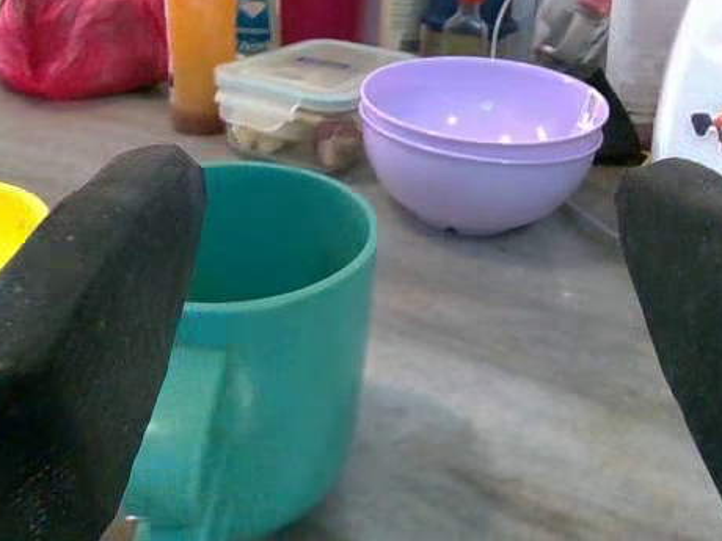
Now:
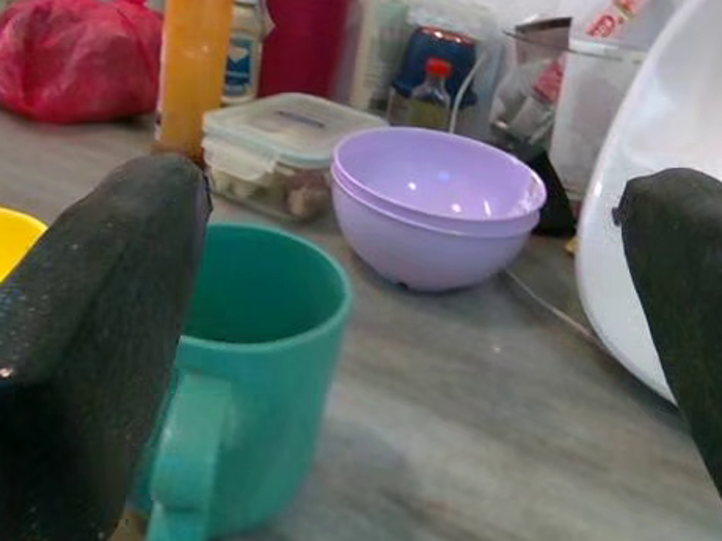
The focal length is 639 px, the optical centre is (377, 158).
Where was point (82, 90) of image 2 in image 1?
[91, 61]
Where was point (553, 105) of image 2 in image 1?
[605, 18]
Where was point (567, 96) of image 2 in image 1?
[621, 5]
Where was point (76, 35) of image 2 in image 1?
[77, 3]
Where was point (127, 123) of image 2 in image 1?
[144, 92]
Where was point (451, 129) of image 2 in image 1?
[491, 56]
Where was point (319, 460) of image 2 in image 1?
[366, 436]
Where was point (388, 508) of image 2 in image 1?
[454, 489]
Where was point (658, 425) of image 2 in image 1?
out of view
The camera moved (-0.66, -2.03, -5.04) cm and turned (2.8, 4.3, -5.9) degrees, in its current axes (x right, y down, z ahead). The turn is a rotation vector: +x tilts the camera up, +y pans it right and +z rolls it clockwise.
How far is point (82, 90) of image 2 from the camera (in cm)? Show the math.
Same point in image 1: (91, 61)
Lens distortion: small
Corrected for the turn = (91, 61) rotated by (-2.8, -4.3, 5.9) degrees = (44, 58)
Disparity in x = 44 − 82 = -38 px
Pixels from centre = 44 − 377 = -333 px
Depth = (focal length × move right − pixels from centre × move ahead) / disparity = (639 × (-0.66) − (-333) × (-5.04)) / (-38) = (-421.74 − 1678.32) / (-38) = -2100.06 / (-38) = 55.3 cm
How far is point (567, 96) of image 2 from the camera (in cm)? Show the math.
Same point in image 1: (621, 5)
Lens distortion: small
Corrected for the turn = (621, 5) rotated by (-2.8, -4.3, 5.9) degrees = (578, 64)
Disparity in y = 64 − 96 = -32 px
Pixels from centre = 64 − 158 = -94 px
Depth = (focal length × move down − pixels from centre × move ahead) / disparity = (639 × (-2.03) − (-94) × (-5.04)) / (-32) = (-1297.17 − 473.76) / (-32) = -1770.93 / (-32) = 55.3 cm
